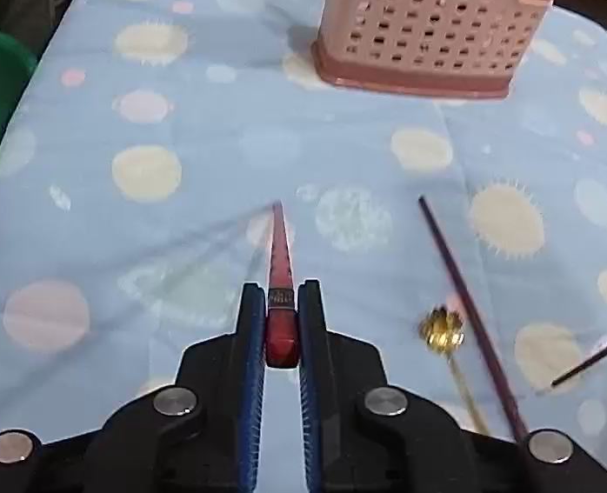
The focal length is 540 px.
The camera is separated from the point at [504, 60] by 42.8 cm.
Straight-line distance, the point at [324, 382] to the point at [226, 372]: 1.6 cm.
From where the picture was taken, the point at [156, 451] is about 6.6 cm away.
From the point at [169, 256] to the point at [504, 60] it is 33.0 cm.
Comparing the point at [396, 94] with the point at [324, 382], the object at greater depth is the point at [396, 94].
